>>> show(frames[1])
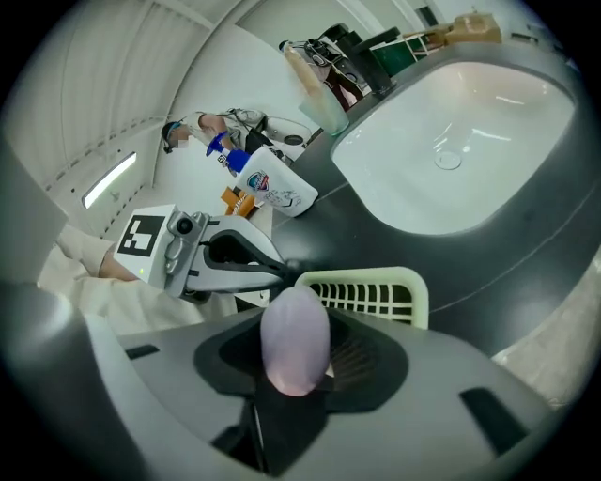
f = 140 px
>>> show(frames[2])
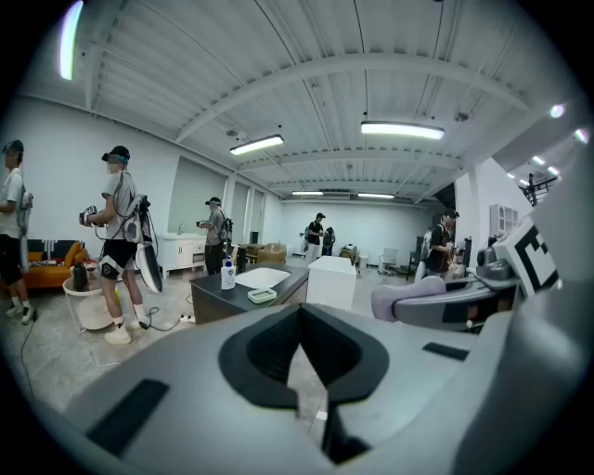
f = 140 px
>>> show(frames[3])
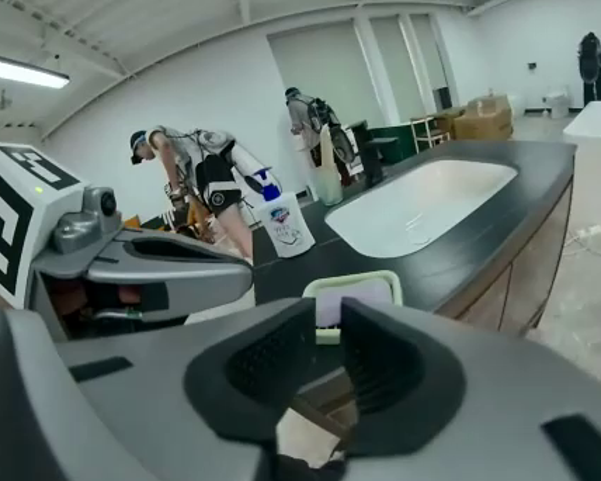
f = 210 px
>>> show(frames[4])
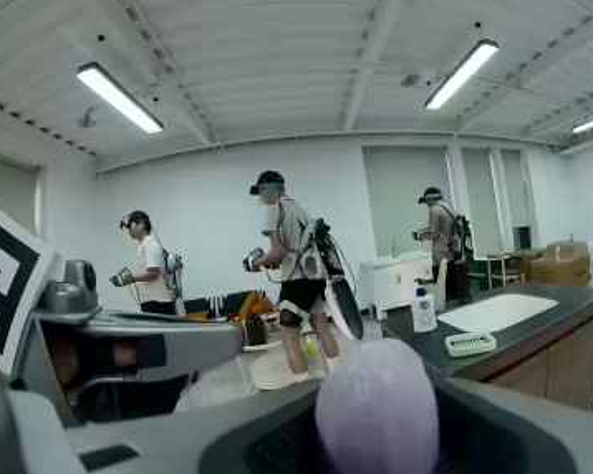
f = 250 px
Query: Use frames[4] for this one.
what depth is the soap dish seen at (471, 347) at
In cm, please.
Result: 44.5 cm.
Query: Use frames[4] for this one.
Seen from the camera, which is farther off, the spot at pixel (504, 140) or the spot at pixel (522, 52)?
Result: The spot at pixel (504, 140).
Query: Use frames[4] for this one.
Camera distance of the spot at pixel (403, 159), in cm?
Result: 356.9 cm.
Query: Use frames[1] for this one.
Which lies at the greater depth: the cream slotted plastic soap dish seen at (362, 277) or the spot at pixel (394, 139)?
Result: The spot at pixel (394, 139).
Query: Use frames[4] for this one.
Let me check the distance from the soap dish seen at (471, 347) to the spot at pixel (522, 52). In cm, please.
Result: 304.7 cm.
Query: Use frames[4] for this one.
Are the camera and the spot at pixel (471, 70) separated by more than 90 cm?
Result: Yes.
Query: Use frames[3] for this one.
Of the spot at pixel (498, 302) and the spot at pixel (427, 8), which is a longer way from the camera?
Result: The spot at pixel (427, 8).
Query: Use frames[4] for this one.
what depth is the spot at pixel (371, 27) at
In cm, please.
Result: 172.6 cm.
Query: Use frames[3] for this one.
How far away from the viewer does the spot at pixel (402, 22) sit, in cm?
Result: 216.6 cm.
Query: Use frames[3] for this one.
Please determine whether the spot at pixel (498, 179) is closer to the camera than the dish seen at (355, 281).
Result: No.
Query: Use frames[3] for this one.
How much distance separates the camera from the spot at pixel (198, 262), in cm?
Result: 13.7 cm.
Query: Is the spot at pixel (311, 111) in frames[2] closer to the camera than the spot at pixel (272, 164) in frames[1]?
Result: No.
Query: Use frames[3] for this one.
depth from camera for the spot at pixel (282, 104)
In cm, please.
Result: 255.6 cm.
